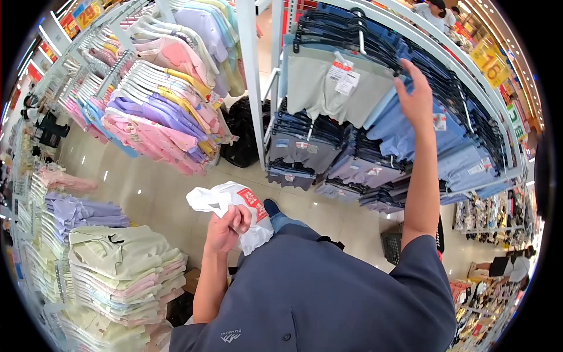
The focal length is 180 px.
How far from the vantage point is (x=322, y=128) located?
2.116 ft

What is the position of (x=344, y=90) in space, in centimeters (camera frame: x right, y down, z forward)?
(19.7, -23.3, 43.3)

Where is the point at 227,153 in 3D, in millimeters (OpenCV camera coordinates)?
(-378, -170, 1446)

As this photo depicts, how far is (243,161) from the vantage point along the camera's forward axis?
1.437 m

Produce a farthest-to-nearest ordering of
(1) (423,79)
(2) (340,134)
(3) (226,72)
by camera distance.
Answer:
(3) (226,72) > (2) (340,134) > (1) (423,79)

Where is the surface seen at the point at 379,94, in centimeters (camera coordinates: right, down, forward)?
(29.7, -22.5, 40.7)

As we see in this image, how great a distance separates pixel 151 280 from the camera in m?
0.503

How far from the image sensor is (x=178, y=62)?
49.8cm

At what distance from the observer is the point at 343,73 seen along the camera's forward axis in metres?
0.376

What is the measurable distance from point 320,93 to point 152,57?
662 millimetres

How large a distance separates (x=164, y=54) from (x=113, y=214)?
3.572 feet

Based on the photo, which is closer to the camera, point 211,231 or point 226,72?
point 211,231

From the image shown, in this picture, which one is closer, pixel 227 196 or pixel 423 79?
pixel 423 79

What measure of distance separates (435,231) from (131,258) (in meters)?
0.990

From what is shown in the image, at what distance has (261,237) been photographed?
442 millimetres

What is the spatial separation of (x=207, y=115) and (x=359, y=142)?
2.099 ft

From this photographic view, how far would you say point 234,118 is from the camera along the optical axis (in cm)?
144.6

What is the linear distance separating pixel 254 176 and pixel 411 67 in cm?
127.9

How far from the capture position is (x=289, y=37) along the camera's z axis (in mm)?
338

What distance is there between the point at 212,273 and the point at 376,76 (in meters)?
0.616

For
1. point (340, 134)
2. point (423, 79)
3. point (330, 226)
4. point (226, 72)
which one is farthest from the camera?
point (330, 226)

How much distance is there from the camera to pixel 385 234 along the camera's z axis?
129.6 centimetres

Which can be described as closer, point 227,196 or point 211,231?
point 211,231
